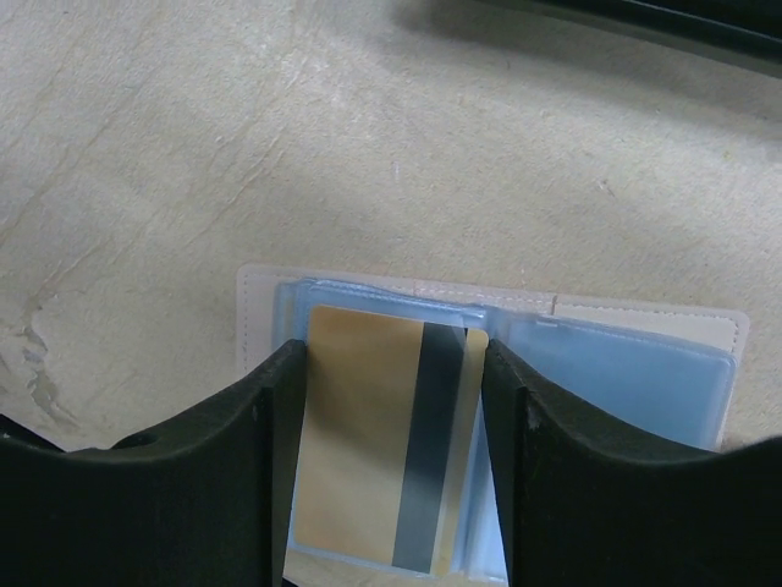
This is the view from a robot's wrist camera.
- How far is the gold credit card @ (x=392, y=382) from where the fingertips are? Answer in a sentence.
- Distance is 0.010 m.
